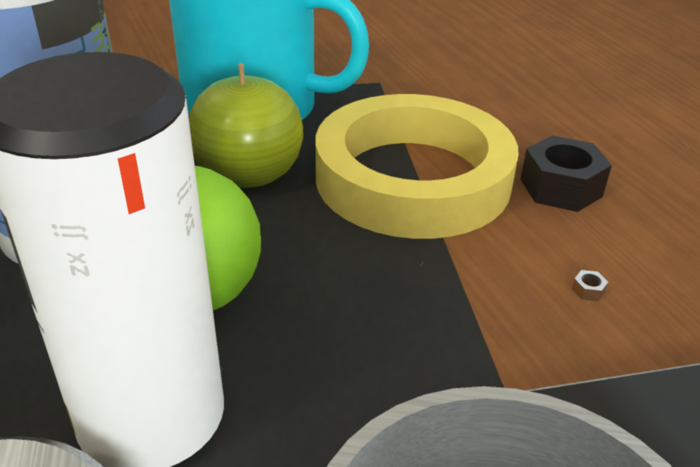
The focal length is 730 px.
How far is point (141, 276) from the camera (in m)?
0.199
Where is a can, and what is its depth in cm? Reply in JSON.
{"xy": [113, 252], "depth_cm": 19.0}
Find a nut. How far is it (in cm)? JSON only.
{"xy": [592, 281], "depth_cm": 33.4}
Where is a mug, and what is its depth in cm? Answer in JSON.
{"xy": [261, 45], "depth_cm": 40.4}
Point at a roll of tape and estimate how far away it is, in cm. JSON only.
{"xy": [409, 198], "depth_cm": 34.6}
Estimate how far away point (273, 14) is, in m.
0.397
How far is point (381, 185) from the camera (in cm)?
35.3
